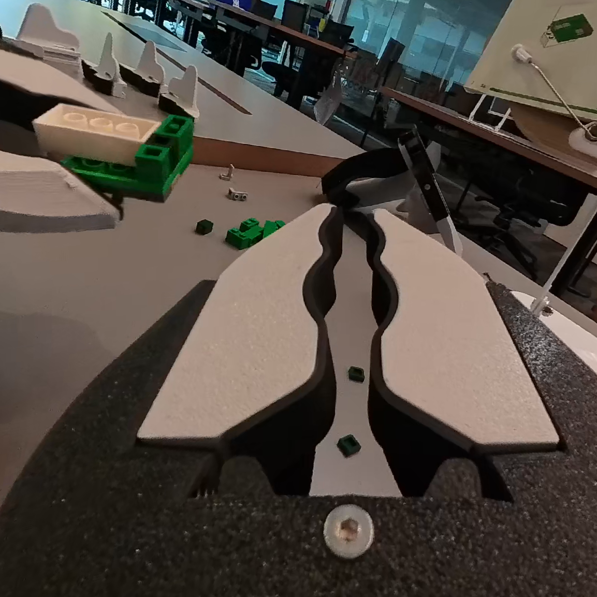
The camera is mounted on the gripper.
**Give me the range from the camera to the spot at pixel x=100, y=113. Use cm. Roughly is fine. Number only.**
14

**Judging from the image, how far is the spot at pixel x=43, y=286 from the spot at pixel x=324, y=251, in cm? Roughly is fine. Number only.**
19

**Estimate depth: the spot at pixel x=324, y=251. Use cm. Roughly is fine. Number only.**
10

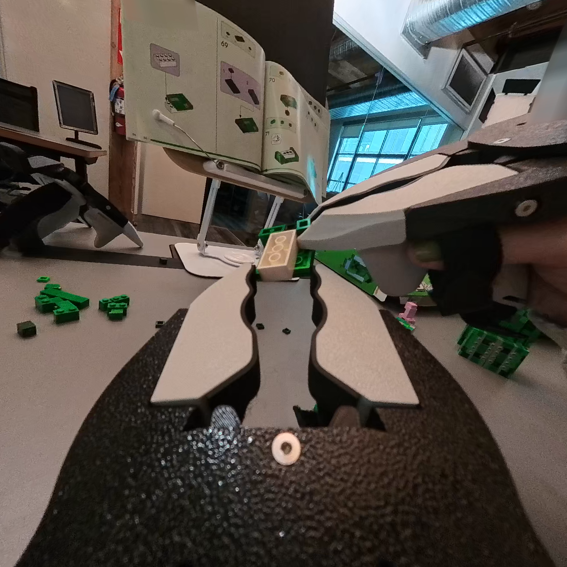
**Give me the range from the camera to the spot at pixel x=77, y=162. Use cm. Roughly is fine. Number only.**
143

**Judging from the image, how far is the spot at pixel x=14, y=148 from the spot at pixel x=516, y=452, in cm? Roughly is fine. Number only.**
60

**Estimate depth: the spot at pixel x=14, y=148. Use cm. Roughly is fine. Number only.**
26

